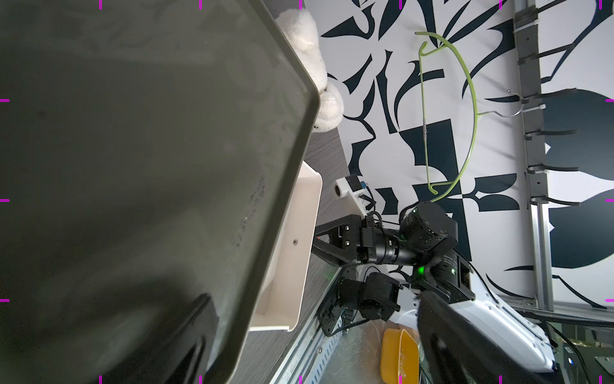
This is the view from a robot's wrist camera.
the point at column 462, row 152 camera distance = 0.588 m
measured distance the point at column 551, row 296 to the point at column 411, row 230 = 0.596 m
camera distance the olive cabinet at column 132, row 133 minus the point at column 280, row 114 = -0.070 m
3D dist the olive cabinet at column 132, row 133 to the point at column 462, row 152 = 0.700 m
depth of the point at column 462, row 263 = 0.368 m
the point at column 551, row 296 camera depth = 0.575 m
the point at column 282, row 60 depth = 0.161 m
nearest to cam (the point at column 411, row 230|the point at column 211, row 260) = The point at column 211, row 260
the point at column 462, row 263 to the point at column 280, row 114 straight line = 0.392 m
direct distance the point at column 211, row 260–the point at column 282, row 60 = 0.137 m
